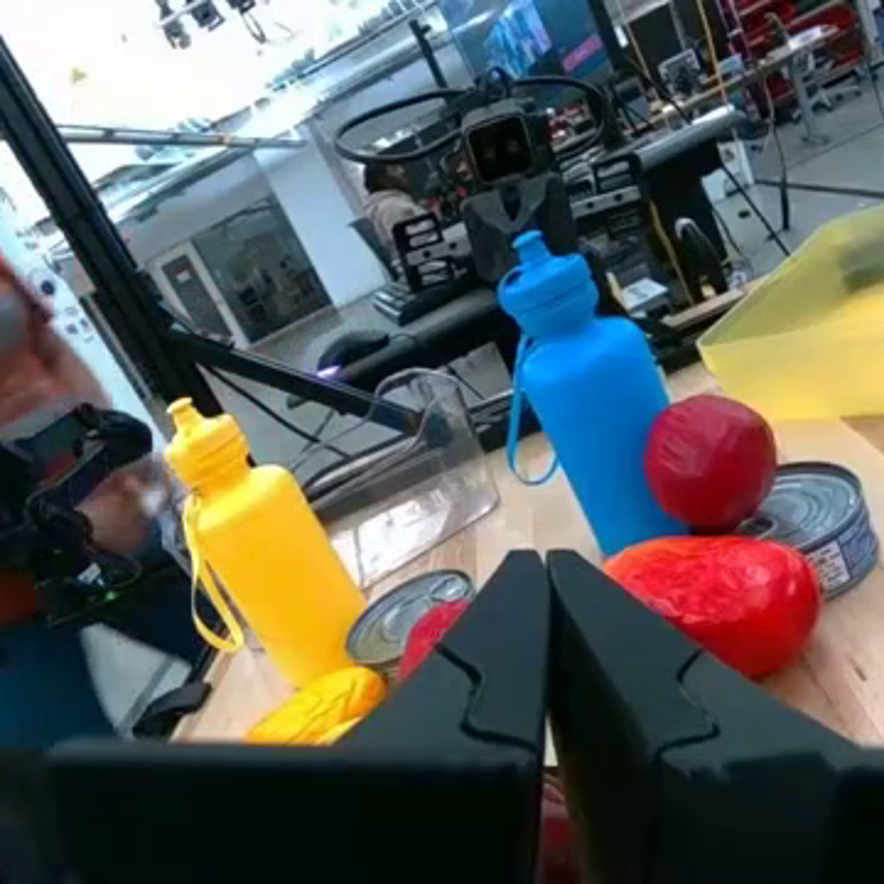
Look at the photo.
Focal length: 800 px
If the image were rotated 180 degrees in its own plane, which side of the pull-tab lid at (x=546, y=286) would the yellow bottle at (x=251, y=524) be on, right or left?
right

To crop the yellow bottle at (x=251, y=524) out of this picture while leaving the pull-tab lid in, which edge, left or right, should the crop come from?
left

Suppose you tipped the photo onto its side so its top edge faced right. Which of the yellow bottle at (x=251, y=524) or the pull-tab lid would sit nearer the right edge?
the pull-tab lid

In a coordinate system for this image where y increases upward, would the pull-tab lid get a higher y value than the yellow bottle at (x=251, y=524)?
yes

